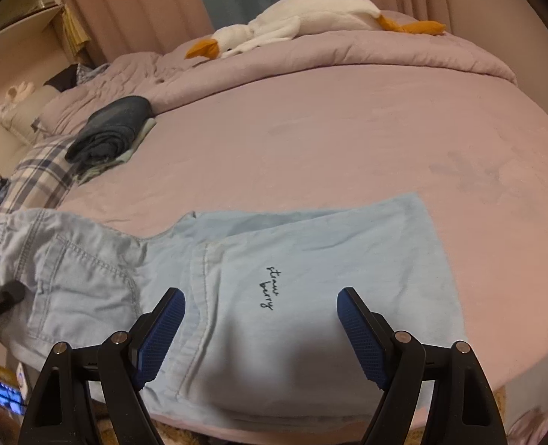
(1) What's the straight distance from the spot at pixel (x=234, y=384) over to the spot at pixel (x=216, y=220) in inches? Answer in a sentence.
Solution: The distance separating the spot at pixel (x=234, y=384) and the spot at pixel (x=216, y=220) is roughly 6.3 inches.
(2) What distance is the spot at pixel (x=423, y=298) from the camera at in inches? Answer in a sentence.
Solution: The spot at pixel (x=423, y=298) lies at roughly 5.6 inches from the camera.
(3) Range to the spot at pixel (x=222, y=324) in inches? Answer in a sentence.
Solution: The distance from the camera to the spot at pixel (x=222, y=324) is 7.2 inches.
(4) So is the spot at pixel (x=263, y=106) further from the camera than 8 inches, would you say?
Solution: yes
